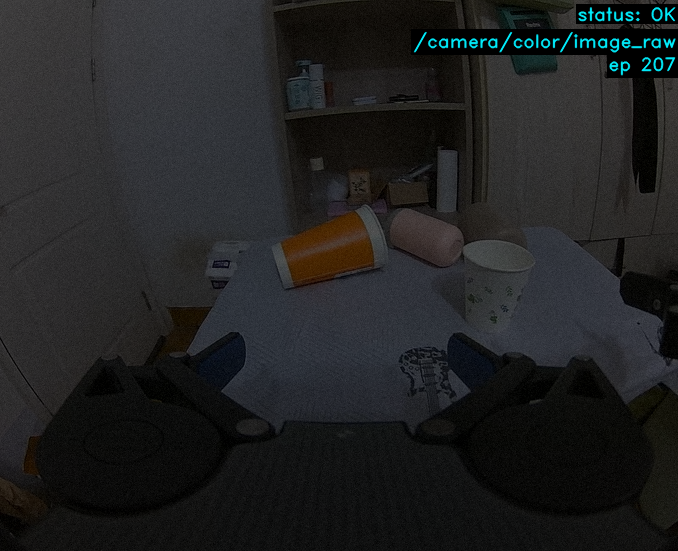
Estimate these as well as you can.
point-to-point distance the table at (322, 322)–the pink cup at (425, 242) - 19 cm
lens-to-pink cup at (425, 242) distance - 43 cm
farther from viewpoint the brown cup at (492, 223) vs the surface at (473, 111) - The surface at (473, 111)
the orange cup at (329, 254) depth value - 39 cm
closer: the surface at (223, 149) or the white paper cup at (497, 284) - The white paper cup at (497, 284)
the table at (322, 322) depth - 35 cm
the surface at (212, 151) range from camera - 111 cm
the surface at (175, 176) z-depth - 116 cm
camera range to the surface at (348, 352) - 30 cm
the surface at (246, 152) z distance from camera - 111 cm
